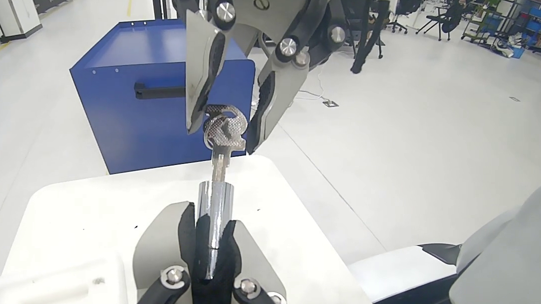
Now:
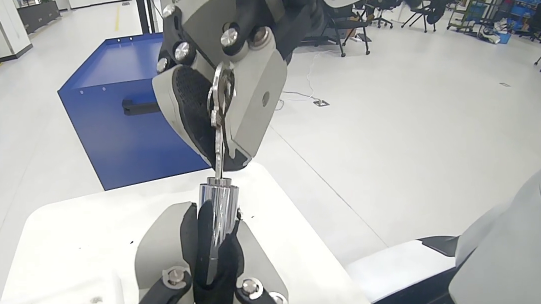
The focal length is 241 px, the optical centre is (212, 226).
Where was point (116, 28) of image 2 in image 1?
[128, 12]
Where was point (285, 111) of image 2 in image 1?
[294, 109]
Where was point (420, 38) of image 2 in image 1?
[433, 46]
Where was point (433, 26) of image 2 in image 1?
[447, 35]
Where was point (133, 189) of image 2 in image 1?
[138, 175]
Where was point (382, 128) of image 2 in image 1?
[389, 133]
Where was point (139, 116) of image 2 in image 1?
[151, 100]
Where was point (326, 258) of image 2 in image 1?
[330, 255]
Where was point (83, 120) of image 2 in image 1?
[93, 101]
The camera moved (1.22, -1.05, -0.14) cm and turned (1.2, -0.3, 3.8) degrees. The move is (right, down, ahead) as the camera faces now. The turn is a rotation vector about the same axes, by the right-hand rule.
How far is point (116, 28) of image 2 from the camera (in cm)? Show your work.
In image 1: (128, 12)
Lens distortion: too large to triangulate
Estimated depth ≈ 488.1 cm
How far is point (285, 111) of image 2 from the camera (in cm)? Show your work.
In image 1: (294, 109)
Lens distortion: small
Without the rotation = (294, 109) rotated by (-1.2, 0.3, -3.8) degrees = (287, 110)
Disparity in x = 287 - 285 = 2 px, too small to triangulate
Estimated depth ≈ 221.3 cm
